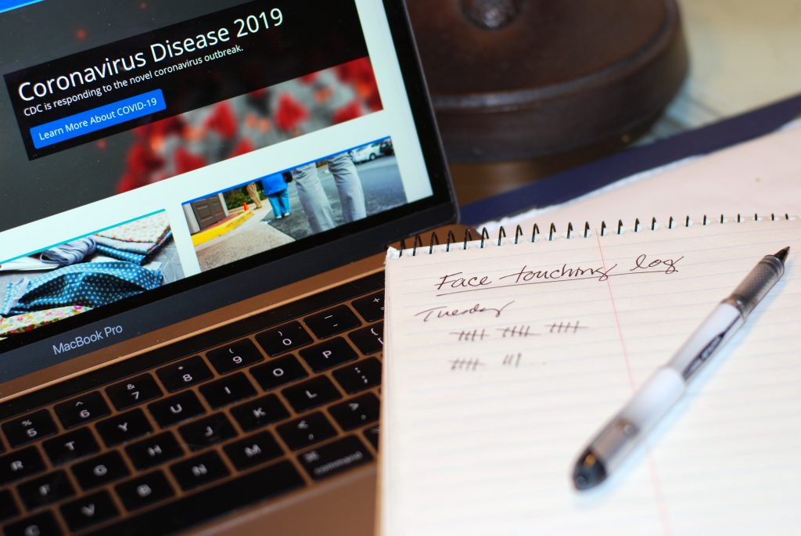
Q1. Could you estimate how far the keyboard key at pixel [334, 458] is from the camera?
A1. 14.4 inches

Q2. Estimate how far from the lens the spot at pixel [480, 278] is.
A2. 15.1 inches

Q3. Would you say the notebook spiral binding at pixel [551, 232] sits under 10 inches away from the camera? Answer yes or no.
A3. no

Q4. What's the range from the camera to the spot at pixel [159, 95]?
A4. 16.2 inches

